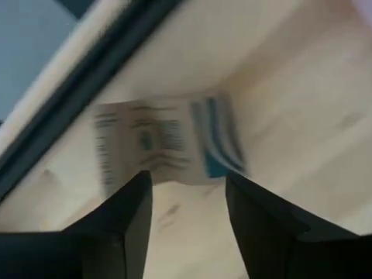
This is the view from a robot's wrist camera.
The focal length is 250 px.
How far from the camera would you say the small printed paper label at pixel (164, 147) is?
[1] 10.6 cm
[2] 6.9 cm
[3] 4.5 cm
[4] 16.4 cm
4
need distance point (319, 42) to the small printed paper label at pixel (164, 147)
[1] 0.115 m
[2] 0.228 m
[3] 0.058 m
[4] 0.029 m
1
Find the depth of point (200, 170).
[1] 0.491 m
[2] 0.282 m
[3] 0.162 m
3
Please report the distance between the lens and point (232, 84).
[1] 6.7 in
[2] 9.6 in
1
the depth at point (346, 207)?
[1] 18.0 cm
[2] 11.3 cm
1
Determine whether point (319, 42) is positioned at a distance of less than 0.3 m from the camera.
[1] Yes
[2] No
1
